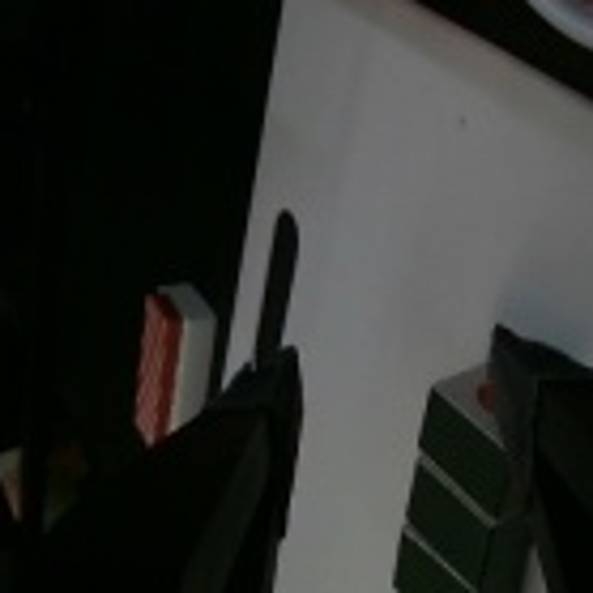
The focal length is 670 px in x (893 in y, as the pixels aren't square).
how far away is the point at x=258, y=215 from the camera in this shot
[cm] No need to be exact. 34 cm
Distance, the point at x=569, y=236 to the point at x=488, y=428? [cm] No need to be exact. 6 cm
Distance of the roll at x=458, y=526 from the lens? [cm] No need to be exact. 22 cm
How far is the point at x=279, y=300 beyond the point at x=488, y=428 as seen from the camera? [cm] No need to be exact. 12 cm
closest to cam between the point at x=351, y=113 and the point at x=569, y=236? the point at x=569, y=236
